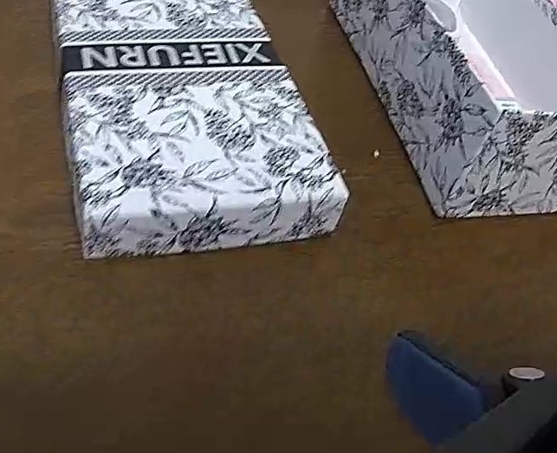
Query: Let me know the depth of the surface at x=511, y=150. Report lengths in inches.
Result: I'd estimate 15.9 in.
Query: Let me know the depth of the surface at x=541, y=320. Report lengths in inches.
Result: I'd estimate 16.2 in.
Query: Let me know the depth of the surface at x=184, y=303. Report lengths in inches.
Result: I'd estimate 14.1 in.
Query: Let me know the depth of the surface at x=59, y=196. Report lengths in inches.
Result: I'd estimate 15.1 in.
Query: Let me know the depth of the surface at x=421, y=134. Report lengths in inches.
Result: I'd estimate 18.1 in.
